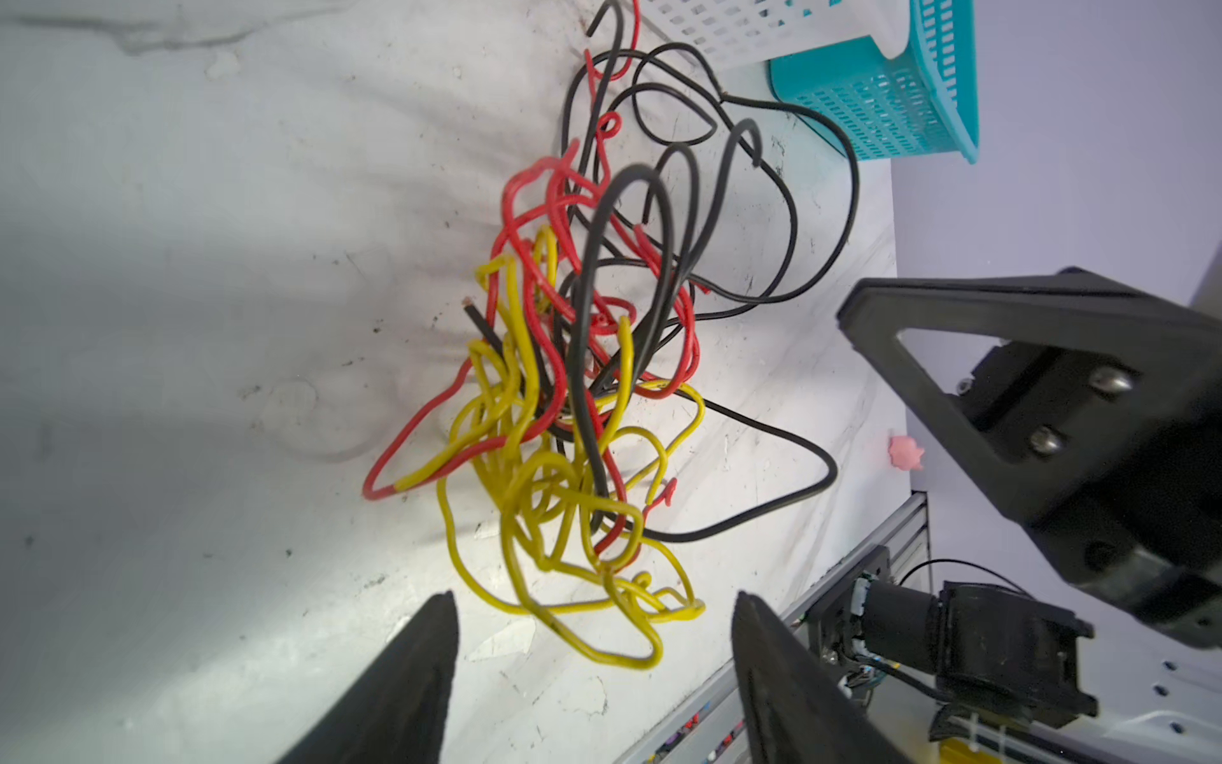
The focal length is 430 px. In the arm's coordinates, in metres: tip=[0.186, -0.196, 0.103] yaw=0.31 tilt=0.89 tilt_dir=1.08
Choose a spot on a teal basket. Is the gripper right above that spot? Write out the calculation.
Teal basket: at (901, 104)
Where the gripper would land: (436, 545)
Offset right in the picture ~ 0.312 m
Offset up in the picture ~ 0.268 m
Picture right, in the arm's axes = (cos(yaw), sin(yaw)) = (cos(0.31), sin(0.31)) = (0.952, 0.305)
Picture up, in the arm's axes = (-sin(yaw), cos(yaw)) = (-0.305, 0.952)
Move = offset right * picture right + offset up * picture up = 0.312 * (0.952, 0.305) + 0.268 * (-0.305, 0.952) = (0.215, 0.350) m
Goal = tip + move = (0.186, -0.196) + (0.215, 0.350) = (0.401, 0.154) m
Distance to move = sqrt(0.215**2 + 0.350**2) = 0.411 m
Lined up (within 0.02 m)? 0.411 >= 0.02, so no
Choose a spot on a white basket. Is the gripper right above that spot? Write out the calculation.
White basket: at (740, 33)
Where the gripper would land: (436, 545)
Offset right in the picture ~ 0.138 m
Offset up in the picture ~ 0.240 m
Picture right, in the arm's axes = (cos(yaw), sin(yaw)) = (cos(0.31), sin(0.31)) = (0.952, 0.305)
Picture up, in the arm's axes = (-sin(yaw), cos(yaw)) = (-0.305, 0.952)
Move = offset right * picture right + offset up * picture up = 0.138 * (0.952, 0.305) + 0.240 * (-0.305, 0.952) = (0.058, 0.271) m
Goal = tip + move = (0.186, -0.196) + (0.058, 0.271) = (0.244, 0.075) m
Distance to move = sqrt(0.058**2 + 0.271**2) = 0.277 m
Lined up (within 0.02 m)? 0.277 >= 0.02, so no
